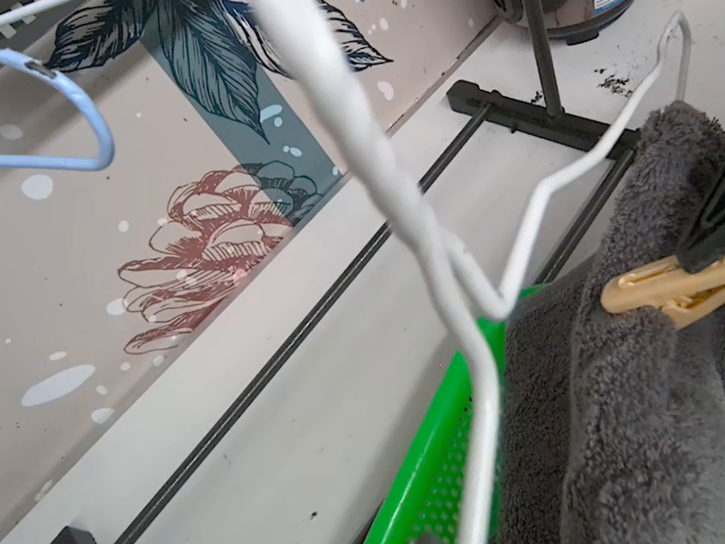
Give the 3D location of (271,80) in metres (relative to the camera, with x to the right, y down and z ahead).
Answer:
(-0.097, -0.204, 0.662)

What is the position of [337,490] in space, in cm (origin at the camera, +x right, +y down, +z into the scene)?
(-1.6, 16.5, 49.4)

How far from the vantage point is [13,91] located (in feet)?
1.764

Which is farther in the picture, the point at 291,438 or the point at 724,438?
the point at 291,438

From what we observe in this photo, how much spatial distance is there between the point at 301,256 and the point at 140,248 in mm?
166

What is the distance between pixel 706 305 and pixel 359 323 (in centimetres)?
42.2

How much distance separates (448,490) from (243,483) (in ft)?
0.751

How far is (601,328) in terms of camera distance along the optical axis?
0.198 metres

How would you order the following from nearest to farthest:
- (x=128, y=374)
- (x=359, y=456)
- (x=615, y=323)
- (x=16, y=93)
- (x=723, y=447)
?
(x=723, y=447), (x=615, y=323), (x=359, y=456), (x=16, y=93), (x=128, y=374)

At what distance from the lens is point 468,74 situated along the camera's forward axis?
727 millimetres

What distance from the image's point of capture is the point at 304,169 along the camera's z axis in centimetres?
72.5

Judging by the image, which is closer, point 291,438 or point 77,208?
point 291,438

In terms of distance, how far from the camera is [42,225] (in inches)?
23.32

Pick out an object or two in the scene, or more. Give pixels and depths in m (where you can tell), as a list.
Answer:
- white hanger (339, 78)
- tan clothespin (696, 284): 0.169 m

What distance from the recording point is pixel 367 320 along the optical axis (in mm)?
575

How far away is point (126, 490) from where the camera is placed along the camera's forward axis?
599 mm

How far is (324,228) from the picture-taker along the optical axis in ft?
2.237

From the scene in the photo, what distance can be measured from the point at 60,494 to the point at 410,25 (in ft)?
2.055
